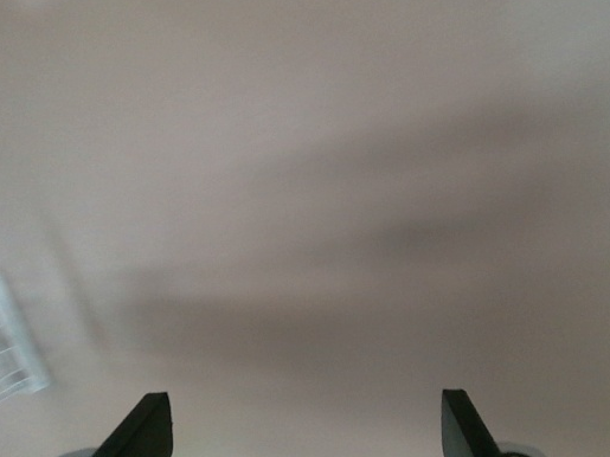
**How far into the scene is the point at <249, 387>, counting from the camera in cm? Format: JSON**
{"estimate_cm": 55.7}

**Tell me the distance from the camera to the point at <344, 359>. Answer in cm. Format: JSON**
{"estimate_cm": 46.1}

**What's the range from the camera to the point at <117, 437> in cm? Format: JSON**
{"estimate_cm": 12.4}

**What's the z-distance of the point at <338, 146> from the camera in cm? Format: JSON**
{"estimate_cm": 38.7}

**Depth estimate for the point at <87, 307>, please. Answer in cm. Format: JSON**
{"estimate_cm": 69.2}

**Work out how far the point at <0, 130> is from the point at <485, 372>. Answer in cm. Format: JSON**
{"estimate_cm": 66.4}

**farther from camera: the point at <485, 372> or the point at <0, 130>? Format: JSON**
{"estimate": "point at <0, 130>"}

